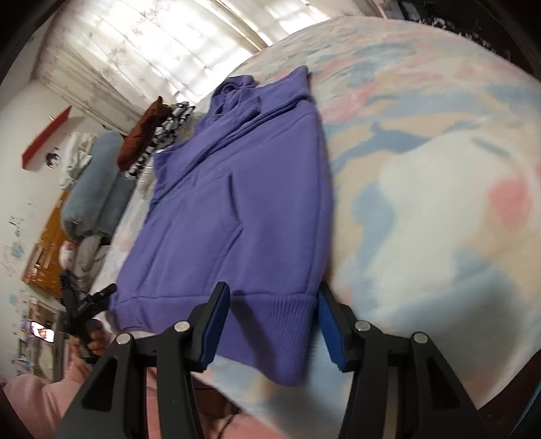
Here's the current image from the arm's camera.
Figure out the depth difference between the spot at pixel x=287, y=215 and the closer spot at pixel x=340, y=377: Along the optical axis, the spot at pixel x=287, y=215 is offset behind the spot at pixel x=340, y=377 by 67 mm.
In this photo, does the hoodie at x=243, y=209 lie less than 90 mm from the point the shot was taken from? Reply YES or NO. NO.
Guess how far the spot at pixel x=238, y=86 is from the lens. Seen from the camera, the spot at pixel x=238, y=86 lies at a depth of 603 mm.
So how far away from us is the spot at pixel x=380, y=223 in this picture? The spot at pixel x=380, y=223 has a depth from the camera of 106 mm.
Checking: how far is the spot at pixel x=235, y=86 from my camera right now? Judging by eye, the spot at pixel x=235, y=86 is 600 mm from the camera.
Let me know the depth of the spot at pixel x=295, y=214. Measured from the camera, the spot at pixel x=295, y=214 is 146 mm away.
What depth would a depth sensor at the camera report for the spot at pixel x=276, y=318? The estimated depth of the spot at pixel x=276, y=318 from the camera is 109 mm.
